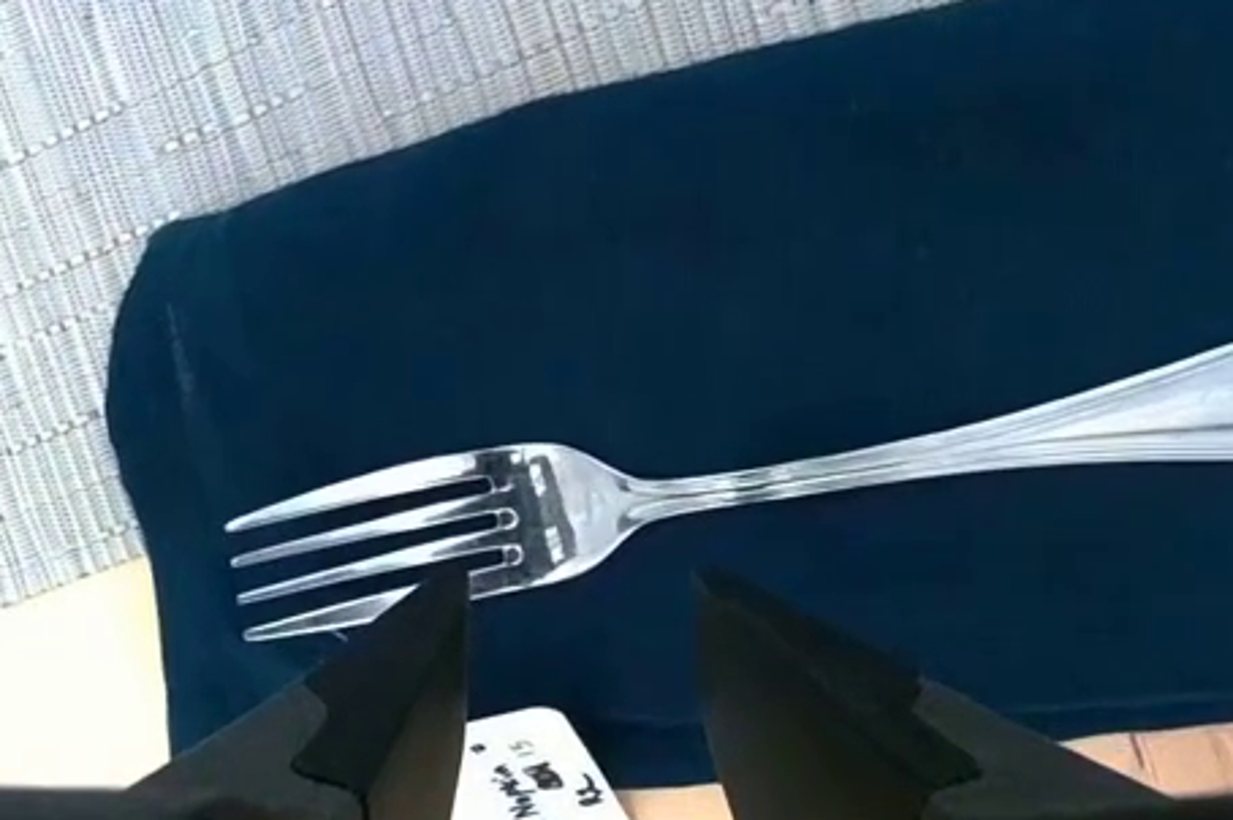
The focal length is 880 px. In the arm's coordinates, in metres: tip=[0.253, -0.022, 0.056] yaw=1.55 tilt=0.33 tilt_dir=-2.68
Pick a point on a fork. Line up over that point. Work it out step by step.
Fork: at (721, 487)
Going straight down, the gripper lands at: (610, 546)
Error right in the image ≈ 0.021 m
Error up in the image ≈ 0.011 m
Image right, in the arm's axes = (cos(yaw), sin(yaw)) = (cos(1.55), sin(1.55)) = (0.021, 1.000)
Image up, in the arm's axes = (-sin(yaw), cos(yaw)) = (-1.000, 0.021)
Move = error right * image right + error up * image up = 0.021 * (0.021, 1.000) + 0.011 * (-1.000, 0.021) = (-0.011, 0.021) m
Goal = tip + move = (0.253, -0.022) + (-0.011, 0.021) = (0.242, -0.001) m
Distance to move = sqrt((-0.011)^2 + 0.021^2) = 0.024 m
Lined up before the move (within 0.02 m)? 0.024 >= 0.02, so no
